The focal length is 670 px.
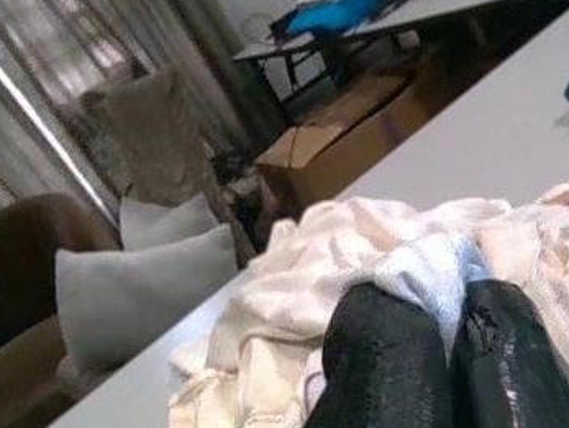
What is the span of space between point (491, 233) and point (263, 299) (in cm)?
19.1

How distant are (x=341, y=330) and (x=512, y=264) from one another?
24.9 cm

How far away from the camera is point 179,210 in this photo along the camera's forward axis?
4.492 ft

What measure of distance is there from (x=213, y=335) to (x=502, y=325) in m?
0.48

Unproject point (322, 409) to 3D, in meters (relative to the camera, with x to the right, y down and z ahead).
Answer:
(0.004, 0.020, 0.067)

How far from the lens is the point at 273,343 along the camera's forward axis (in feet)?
1.45

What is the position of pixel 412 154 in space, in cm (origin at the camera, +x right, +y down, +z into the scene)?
(15.3, -7.0, 78.7)

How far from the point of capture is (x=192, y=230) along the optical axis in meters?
1.34

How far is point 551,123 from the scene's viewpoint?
25.90 inches

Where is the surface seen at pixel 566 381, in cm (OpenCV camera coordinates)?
(3.0, 1.8, 6.6)

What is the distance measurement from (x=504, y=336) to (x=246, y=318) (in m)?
0.42

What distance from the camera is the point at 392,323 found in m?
0.08

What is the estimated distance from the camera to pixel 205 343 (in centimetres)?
63.0

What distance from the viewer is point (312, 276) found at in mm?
411

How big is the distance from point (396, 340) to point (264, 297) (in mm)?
400

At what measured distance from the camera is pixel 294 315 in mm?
417

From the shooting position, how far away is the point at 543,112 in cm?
68.9
